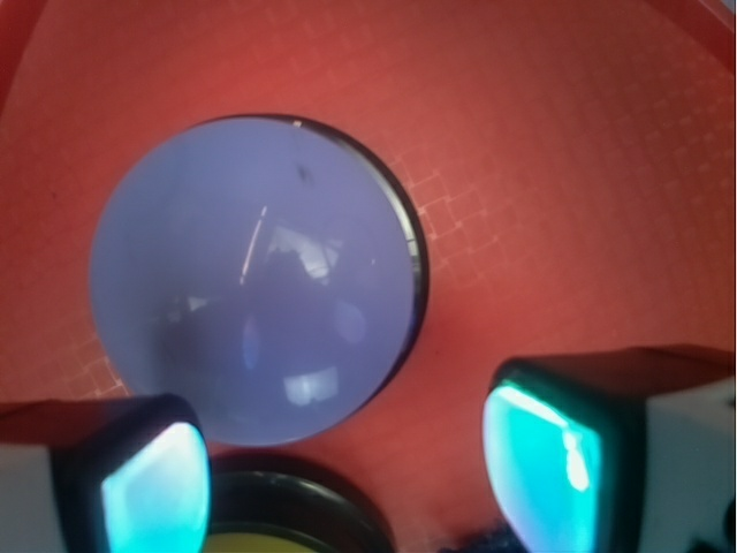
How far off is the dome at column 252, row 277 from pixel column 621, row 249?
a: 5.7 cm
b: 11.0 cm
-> b
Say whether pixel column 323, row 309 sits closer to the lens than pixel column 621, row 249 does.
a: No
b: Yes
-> b
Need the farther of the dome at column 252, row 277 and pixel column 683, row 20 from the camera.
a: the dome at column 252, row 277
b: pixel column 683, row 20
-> b
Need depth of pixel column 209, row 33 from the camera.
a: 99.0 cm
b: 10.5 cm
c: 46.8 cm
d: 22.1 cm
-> b
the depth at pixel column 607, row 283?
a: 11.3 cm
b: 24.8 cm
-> a
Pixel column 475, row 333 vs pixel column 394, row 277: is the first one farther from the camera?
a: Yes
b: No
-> a
